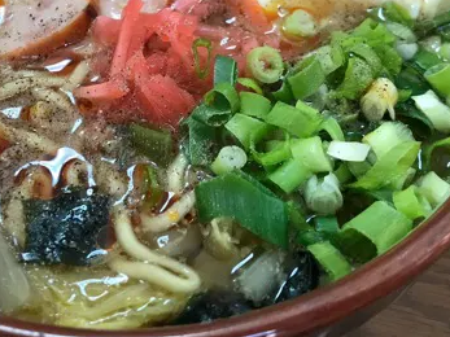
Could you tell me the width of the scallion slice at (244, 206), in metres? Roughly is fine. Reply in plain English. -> The scallion slice at (244, 206) is roughly 0.01 metres across.
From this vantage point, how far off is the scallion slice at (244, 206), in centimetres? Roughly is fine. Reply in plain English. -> Seen from the camera, the scallion slice at (244, 206) lies at a depth of 26 centimetres.
